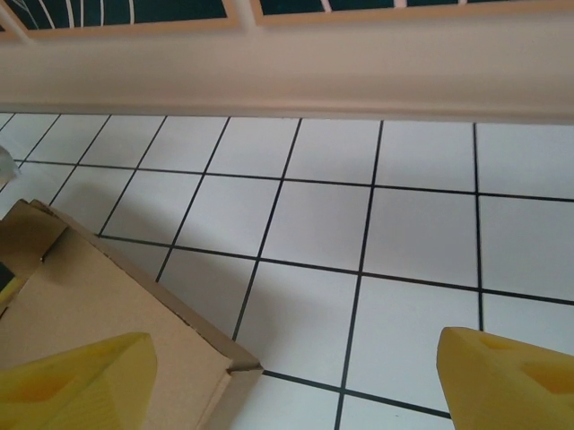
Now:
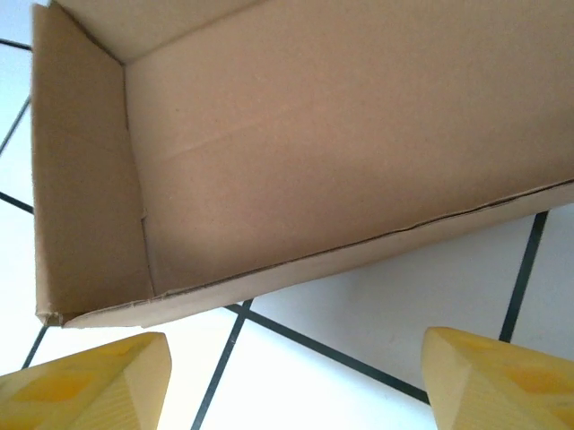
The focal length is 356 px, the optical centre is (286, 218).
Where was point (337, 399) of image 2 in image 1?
out of view
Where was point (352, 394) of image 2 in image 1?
out of view
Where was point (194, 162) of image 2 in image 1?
hidden
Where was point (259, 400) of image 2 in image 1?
out of view
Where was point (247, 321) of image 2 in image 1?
out of view
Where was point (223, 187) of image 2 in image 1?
hidden
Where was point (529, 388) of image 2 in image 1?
on the gripper
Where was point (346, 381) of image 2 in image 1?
out of view
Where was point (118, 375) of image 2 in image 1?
on the gripper
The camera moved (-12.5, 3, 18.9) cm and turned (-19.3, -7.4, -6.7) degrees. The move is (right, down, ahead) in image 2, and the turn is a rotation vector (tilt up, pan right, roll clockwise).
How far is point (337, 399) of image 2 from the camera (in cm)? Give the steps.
Same point in image 1: out of view, so can't triangulate
Depth ~ 14.0 cm
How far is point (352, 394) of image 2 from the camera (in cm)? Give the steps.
Same point in image 1: out of view, so can't triangulate
Depth ~ 13.9 cm
